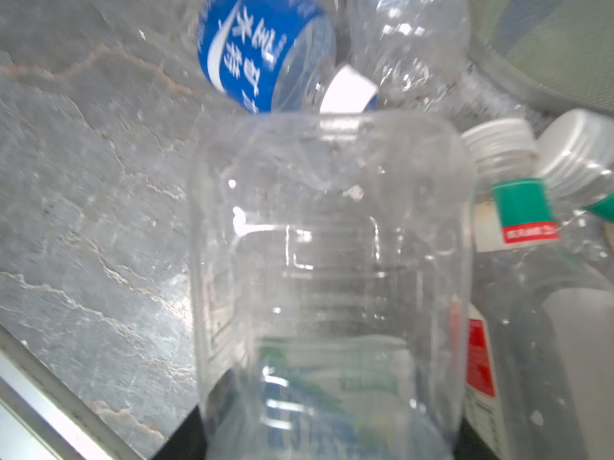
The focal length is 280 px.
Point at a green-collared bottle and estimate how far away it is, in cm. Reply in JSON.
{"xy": [559, 406], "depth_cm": 10.5}
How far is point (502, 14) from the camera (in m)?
0.156
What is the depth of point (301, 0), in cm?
13.2
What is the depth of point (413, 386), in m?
0.071
